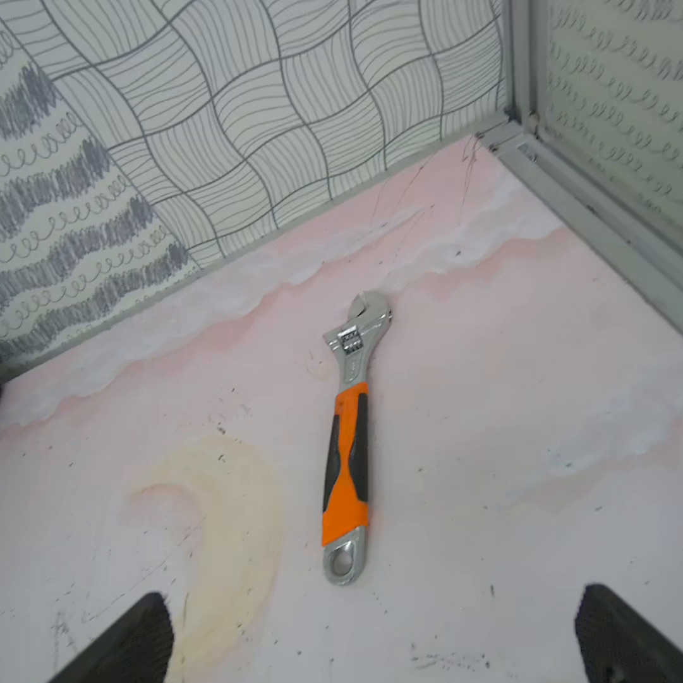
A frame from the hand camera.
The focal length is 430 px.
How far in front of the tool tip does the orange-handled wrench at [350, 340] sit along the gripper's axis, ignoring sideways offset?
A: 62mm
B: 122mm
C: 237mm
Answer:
C
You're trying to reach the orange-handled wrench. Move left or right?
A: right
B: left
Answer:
B
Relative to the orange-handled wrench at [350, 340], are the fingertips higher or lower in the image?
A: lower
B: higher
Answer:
A
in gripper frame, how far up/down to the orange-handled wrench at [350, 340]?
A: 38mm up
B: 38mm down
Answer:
B
